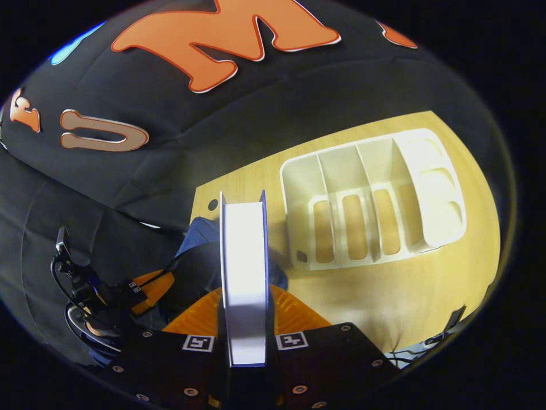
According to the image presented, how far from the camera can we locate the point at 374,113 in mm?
473

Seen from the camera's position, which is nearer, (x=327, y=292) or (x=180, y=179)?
(x=327, y=292)

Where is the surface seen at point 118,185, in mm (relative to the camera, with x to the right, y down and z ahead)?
(-624, -100, 547)

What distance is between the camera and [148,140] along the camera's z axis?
422mm

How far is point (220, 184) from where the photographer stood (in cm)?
76.6

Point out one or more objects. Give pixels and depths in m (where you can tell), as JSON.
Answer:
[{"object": "white bookshelf", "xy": [372, 202]}, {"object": "book", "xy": [244, 273], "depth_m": 0.123}, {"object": "pale wooden counter", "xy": [387, 296]}]

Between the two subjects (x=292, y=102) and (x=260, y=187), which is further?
(x=260, y=187)

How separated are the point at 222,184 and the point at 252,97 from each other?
1.546ft

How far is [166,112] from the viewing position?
0.344 m

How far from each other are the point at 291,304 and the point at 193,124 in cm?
50.4

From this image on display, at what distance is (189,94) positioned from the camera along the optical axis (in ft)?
1.024

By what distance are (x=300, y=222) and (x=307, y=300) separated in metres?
0.239

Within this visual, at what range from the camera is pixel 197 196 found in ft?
2.678

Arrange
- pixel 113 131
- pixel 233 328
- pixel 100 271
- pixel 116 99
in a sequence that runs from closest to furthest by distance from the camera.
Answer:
pixel 233 328 → pixel 116 99 → pixel 113 131 → pixel 100 271

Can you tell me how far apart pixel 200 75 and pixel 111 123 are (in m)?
0.251

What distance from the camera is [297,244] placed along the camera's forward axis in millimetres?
388

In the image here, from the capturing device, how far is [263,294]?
120 mm

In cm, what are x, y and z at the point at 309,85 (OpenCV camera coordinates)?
(10.5, -32.4, 35.1)
